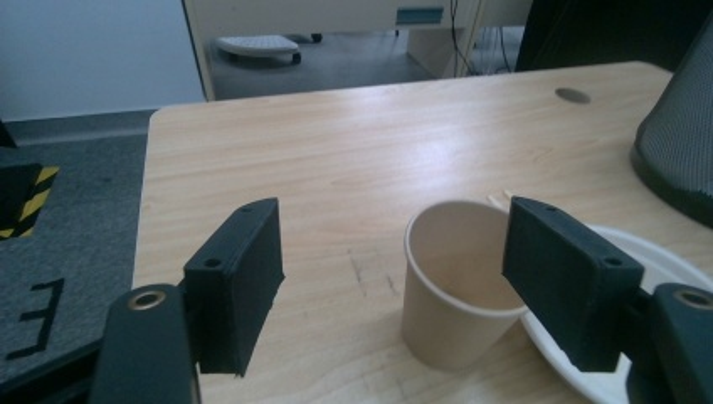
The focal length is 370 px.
[request] Along the camera's viewing axis, how much farther is the point at (651, 61) than the point at (427, 256) (millimeters)? Roughly is fine.
[reply] 1024 millimeters.
[request] What is the distance between the bowl seen at (671, 266) and the point at (100, 137), measured point to point (millimeters)? Roughly is fine.
[reply] 1642 millimeters.
[request] How much depth separates the bowl seen at (671, 266) from the point at (41, 113) (millimeters)? Roughly is fine.
[reply] 1053 millimeters.
[request] Which of the point at (100, 137) or the point at (221, 63) is the shorter distance from the camera?
[reply] The point at (100, 137).
[request] Distance from camera to the point at (202, 265): does it exceed 30 millimeters?
[reply] Yep.
[request] What depth would a depth sensor at the camera report for the point at (169, 241) (millimeters)? Roughly is fine.
[reply] 274 millimeters.
[request] Based on this photo, what's the distance between the point at (202, 265) and the point at (169, 241) (millimeters)? Roughly is fine.
[reply] 235 millimeters.
